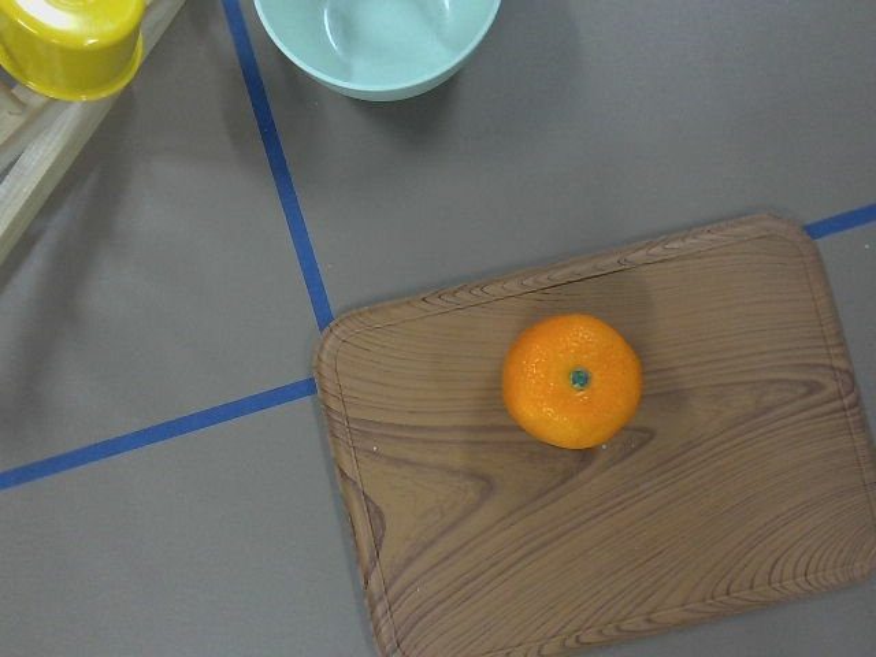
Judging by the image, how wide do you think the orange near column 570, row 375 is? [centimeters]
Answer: About 6.9 cm
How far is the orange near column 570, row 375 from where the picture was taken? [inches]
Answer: About 12.4 in
